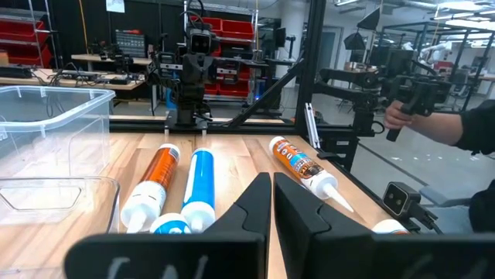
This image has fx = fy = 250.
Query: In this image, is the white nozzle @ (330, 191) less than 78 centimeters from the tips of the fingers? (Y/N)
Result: Y
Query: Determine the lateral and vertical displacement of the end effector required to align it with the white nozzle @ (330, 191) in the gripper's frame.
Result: 13.1 centimeters right; 17.6 centimeters down
